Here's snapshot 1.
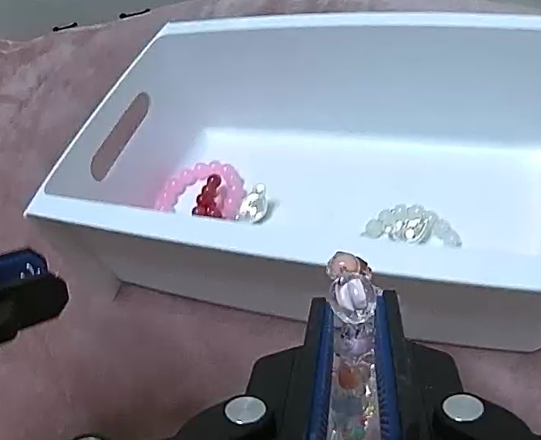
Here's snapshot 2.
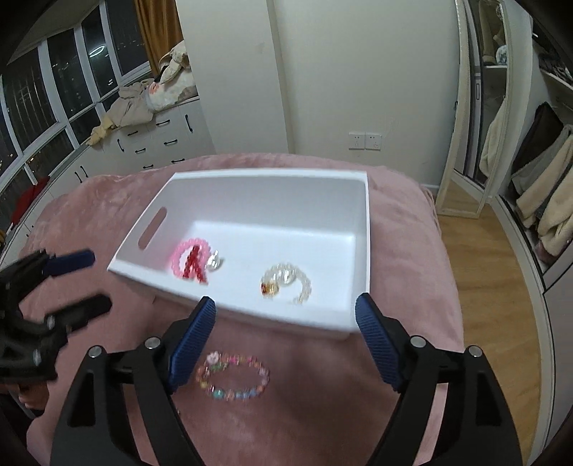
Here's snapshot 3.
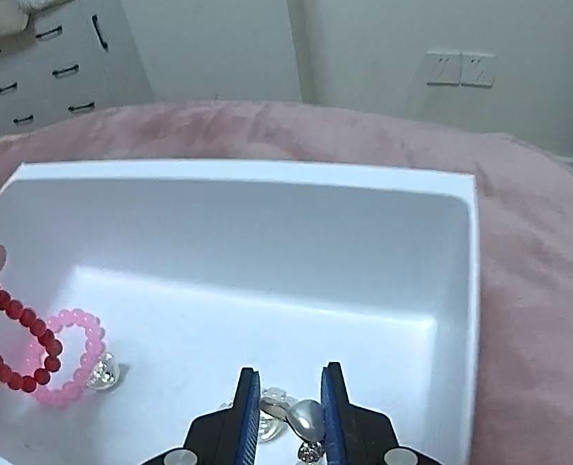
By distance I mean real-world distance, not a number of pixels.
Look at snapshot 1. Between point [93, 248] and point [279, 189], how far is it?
approximately 13.7 cm
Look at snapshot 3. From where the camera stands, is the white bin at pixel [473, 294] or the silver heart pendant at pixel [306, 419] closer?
the silver heart pendant
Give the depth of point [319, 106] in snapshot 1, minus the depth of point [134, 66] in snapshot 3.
-95.9 cm
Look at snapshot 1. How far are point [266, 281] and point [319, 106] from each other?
approximately 15.8 cm
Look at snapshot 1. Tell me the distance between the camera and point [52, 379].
approximately 32.6 cm
